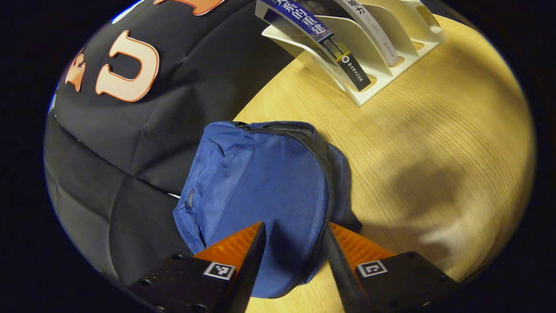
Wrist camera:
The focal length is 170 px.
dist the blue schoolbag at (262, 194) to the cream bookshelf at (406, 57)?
The distance is about 13.6 in.
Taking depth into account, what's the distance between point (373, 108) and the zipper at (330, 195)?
That's roughly 6.7 in.
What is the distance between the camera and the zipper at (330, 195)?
Roughly 5.4 in.
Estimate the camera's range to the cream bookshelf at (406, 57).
Approximately 6.5 in.
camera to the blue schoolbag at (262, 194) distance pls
7.5 in or so.
